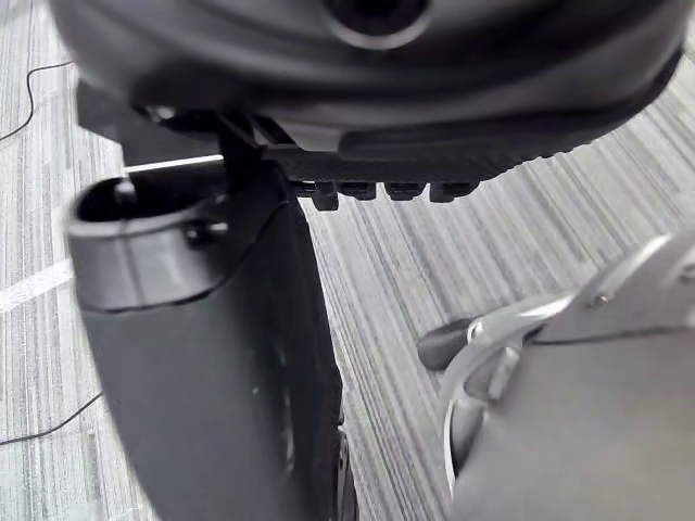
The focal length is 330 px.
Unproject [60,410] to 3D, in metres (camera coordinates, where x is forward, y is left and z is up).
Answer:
(0.670, 0.610, -0.301)

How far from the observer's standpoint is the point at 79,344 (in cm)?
70.0

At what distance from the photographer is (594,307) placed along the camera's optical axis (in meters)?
0.138

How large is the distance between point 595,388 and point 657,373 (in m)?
0.020

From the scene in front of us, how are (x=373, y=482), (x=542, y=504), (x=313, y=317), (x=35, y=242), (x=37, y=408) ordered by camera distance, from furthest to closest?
(x=35, y=242) > (x=37, y=408) > (x=373, y=482) > (x=542, y=504) > (x=313, y=317)

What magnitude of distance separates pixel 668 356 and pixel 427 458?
0.495 meters

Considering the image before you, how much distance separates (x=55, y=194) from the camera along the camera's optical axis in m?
0.826

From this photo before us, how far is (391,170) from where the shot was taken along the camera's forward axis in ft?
0.255

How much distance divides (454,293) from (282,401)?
55.6cm

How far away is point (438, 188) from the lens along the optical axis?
100mm

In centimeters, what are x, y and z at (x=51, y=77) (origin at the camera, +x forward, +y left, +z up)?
(95.3, 90.3, 56.4)

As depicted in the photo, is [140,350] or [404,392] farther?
[404,392]

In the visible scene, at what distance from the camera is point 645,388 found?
0.107 metres

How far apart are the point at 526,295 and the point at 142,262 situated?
23.72 inches

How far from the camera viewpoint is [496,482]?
0.409 ft

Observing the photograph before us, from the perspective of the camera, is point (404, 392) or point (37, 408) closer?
point (404, 392)

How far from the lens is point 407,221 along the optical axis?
24.50 inches

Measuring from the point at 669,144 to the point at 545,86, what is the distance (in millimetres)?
767

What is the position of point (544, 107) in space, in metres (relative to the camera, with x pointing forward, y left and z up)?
(0.049, -0.028, 0.024)

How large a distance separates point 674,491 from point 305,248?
0.104 m

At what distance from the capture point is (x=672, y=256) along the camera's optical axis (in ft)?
0.618

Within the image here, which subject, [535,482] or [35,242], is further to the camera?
[35,242]

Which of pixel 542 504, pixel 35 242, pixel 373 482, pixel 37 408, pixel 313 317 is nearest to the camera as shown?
pixel 313 317
